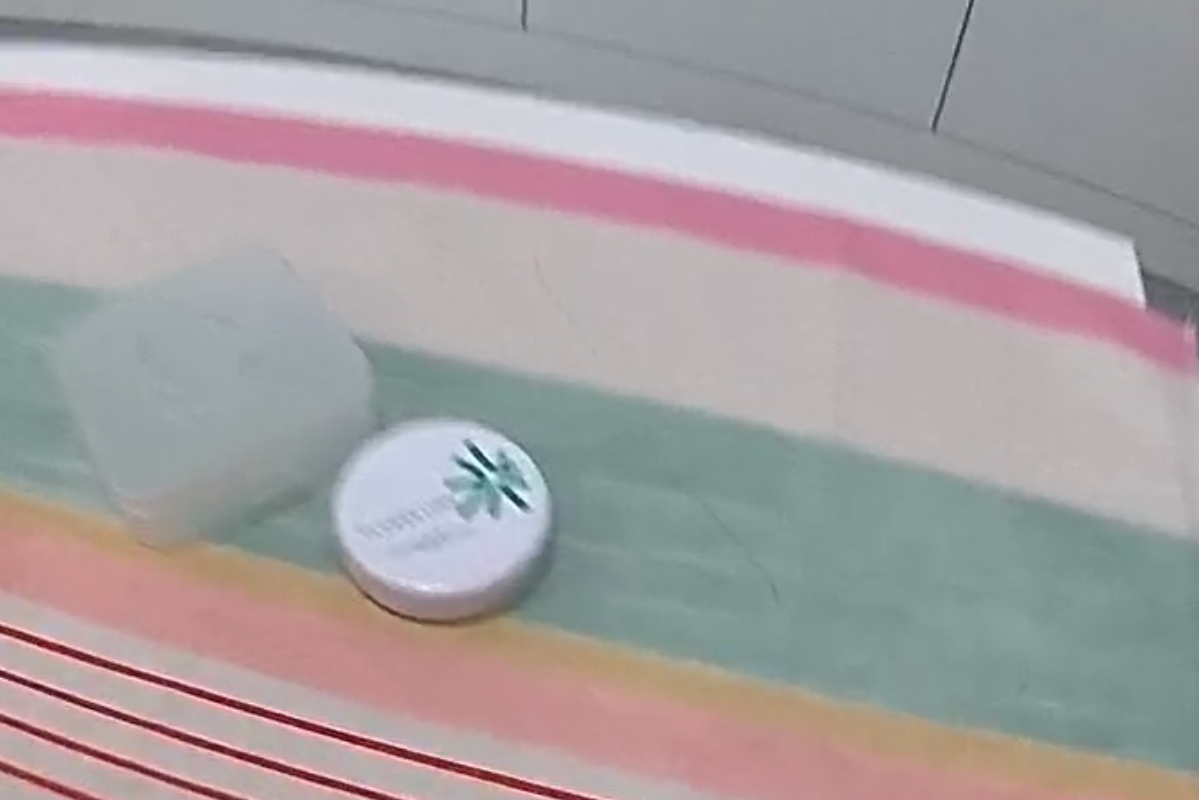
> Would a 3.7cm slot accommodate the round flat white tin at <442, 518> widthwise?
no
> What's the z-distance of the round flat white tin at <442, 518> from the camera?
That's 28.4cm.
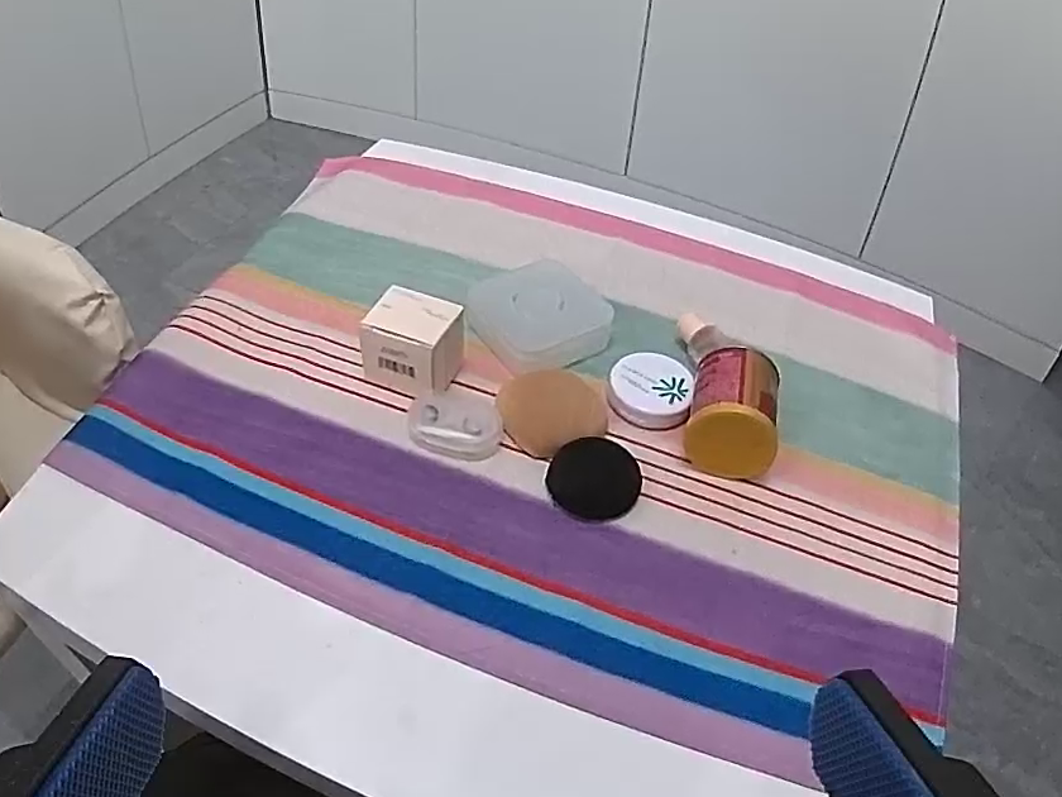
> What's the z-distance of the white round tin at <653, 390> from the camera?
That's 48.5cm.
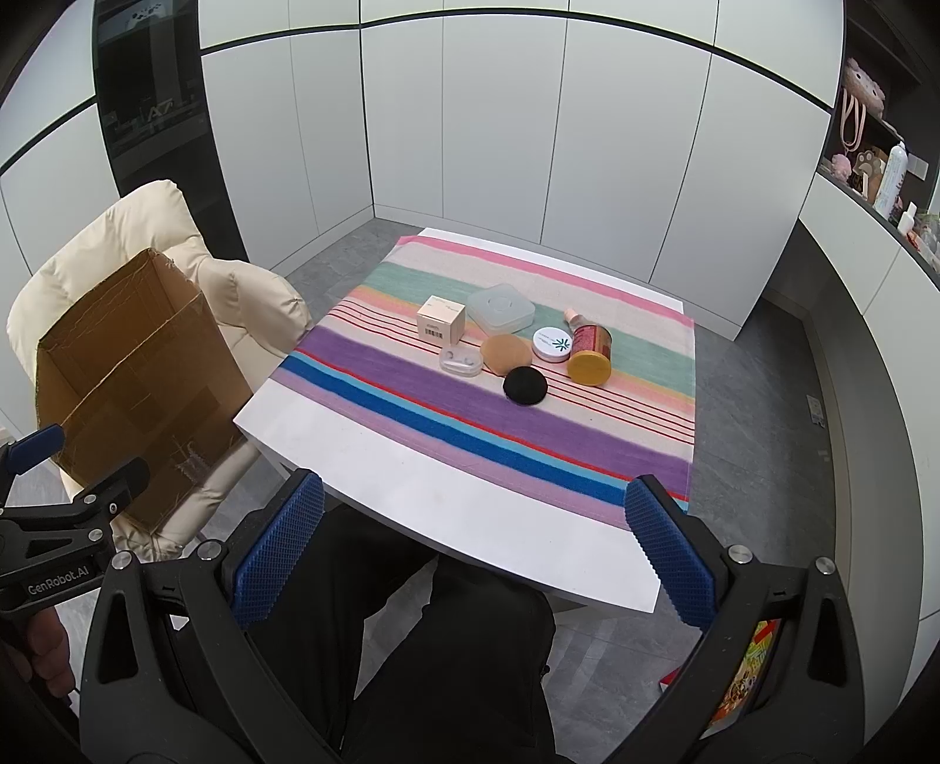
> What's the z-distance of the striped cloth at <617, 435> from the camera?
That's 40.8cm.
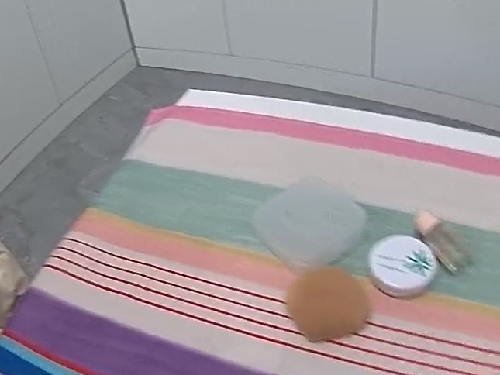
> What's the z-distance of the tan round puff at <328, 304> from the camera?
That's 37.8cm.
